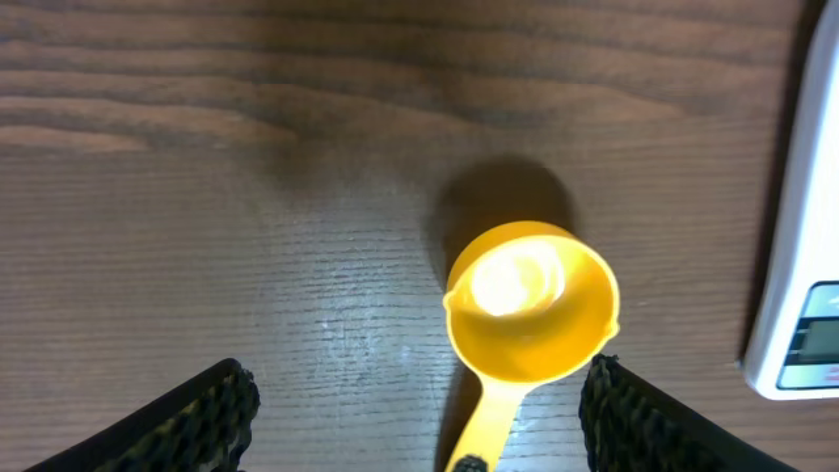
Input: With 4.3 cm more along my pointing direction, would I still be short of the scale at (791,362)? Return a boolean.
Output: True
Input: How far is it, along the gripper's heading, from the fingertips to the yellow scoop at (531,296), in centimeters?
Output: 8.6 cm.
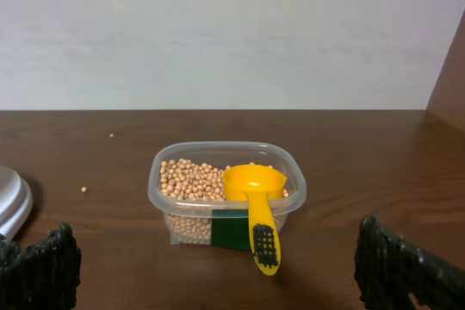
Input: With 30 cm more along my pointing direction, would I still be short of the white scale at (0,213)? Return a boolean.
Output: False
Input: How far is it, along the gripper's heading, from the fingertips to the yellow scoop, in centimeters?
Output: 20.3 cm.
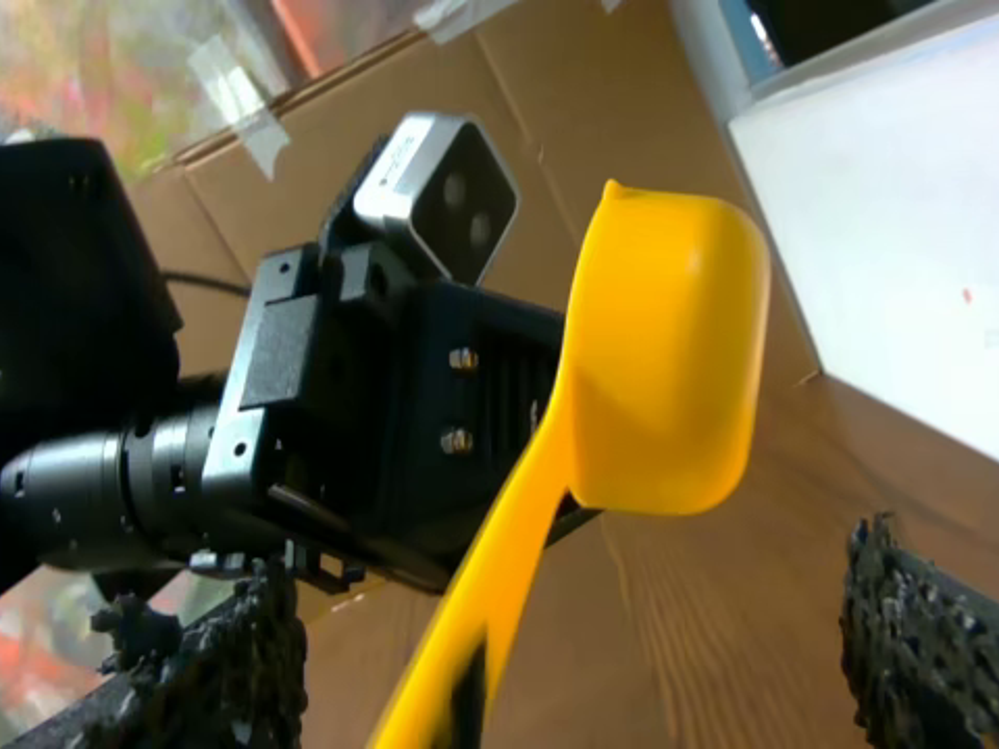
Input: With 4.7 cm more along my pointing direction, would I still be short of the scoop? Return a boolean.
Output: False
